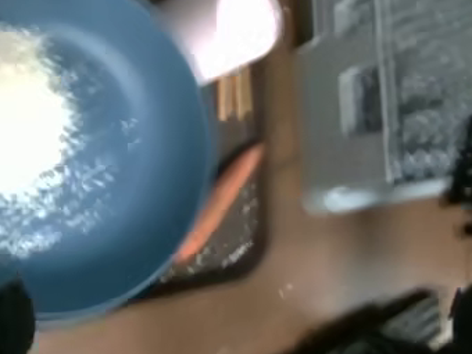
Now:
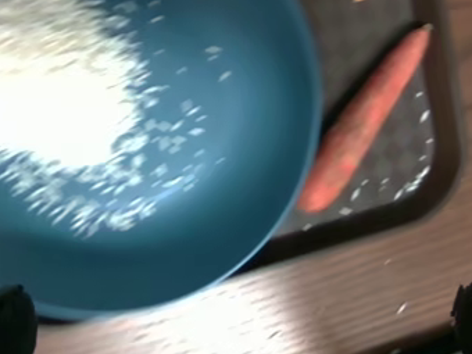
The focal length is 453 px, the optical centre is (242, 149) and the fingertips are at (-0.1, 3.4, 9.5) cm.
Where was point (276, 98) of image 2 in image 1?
[176, 166]
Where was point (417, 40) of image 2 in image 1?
[256, 151]
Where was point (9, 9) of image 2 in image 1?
out of view
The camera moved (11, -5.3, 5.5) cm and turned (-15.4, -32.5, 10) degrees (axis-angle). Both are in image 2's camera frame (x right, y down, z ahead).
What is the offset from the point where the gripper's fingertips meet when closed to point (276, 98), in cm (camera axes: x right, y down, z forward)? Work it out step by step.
Same point in image 1: (176, 166)
Lens distortion: small
Corrected for the turn = (176, 166) rotated by (15.4, 32.5, -10) degrees = (440, 23)
Shift in x = 440 - 276 = 164 px
Pixels from centre = 440 - 242 = 198 px
Depth = (focal length * move right - pixels from centre * move ahead) / shift = (453 * 11 - 198 * 5.5) / 164 = (4983 - 1089) / 164 = 3894 / 164 = 23.7 cm
Right of the camera = (x - centre x) * depth / focal length = (276 - 242) * 23.7 / 453 = 1.8 cm
Down from the camera = (y - centre y) * depth / focal length = (98 - 149) * 23.7 / 453 = -2.7 cm
From the fingertips = (right, down, depth) - fingertips = (1.8, -2.7, 23.7) - (-0.1, 3.4, 9.5) = (1.9, -6.1, 14.2) cm
Between the fingers? no
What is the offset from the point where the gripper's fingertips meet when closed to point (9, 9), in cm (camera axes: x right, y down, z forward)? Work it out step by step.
Same point in image 1: out of view, so can't triangulate
Depth by eye ≈ 22.6 cm
Right of the camera ≈ -11.8 cm
Down from the camera ≈ -7.1 cm
From the fingertips = (right, down, depth) - fingertips = (-11.8, -7.1, 22.6) - (-0.1, 3.4, 9.5) = (-11.7, -10.5, 13.1) cm
Between the fingers? no
